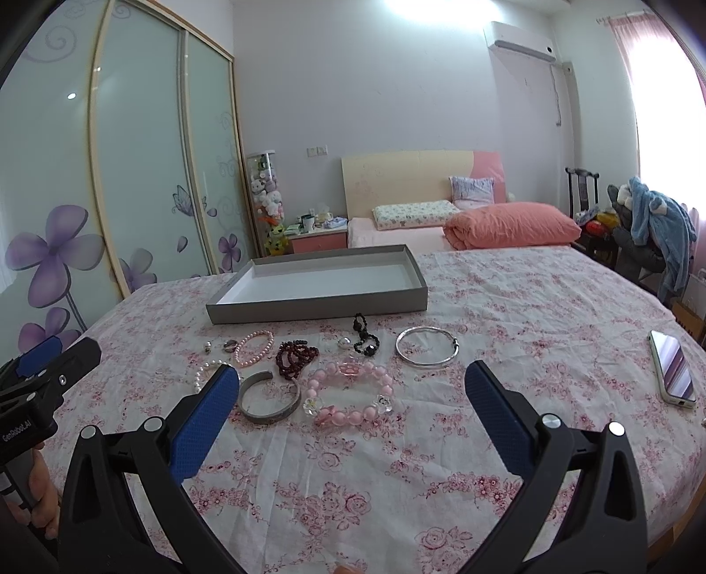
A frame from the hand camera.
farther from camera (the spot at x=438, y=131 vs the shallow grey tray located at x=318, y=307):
The spot at x=438, y=131.
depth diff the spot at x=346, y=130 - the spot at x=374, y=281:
1611 mm.
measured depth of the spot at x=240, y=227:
2129 mm.
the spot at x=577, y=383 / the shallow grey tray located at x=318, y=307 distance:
327 mm.
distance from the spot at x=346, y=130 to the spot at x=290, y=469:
2417 mm.
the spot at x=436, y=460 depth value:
165 mm.
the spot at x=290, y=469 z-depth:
171 mm.
